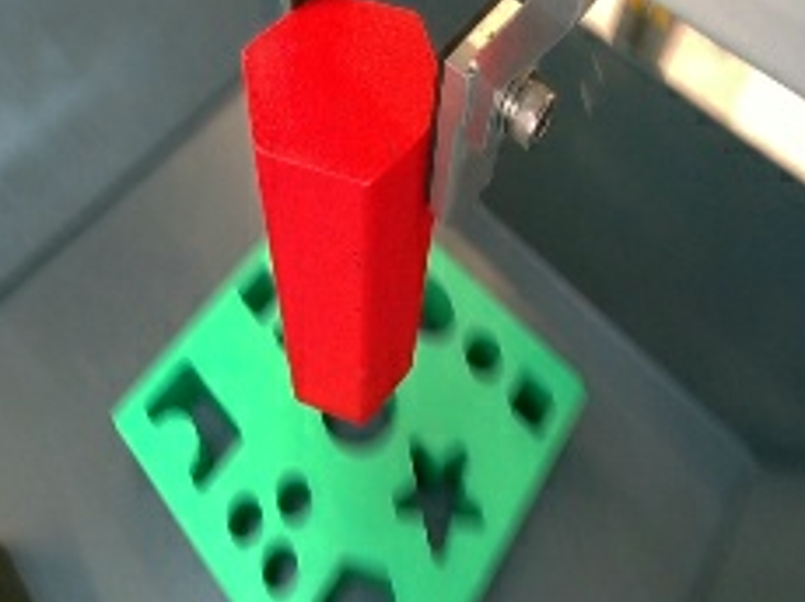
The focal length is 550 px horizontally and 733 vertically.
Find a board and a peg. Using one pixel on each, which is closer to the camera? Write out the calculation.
Board: pixel (351, 477), depth ~ 34.4 cm
Peg: pixel (341, 204), depth ~ 11.6 cm
Compare the depths: 11.6 < 34.4
Closer to the camera: peg
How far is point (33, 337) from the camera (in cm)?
44.3
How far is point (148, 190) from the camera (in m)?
0.507
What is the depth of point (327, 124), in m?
0.117
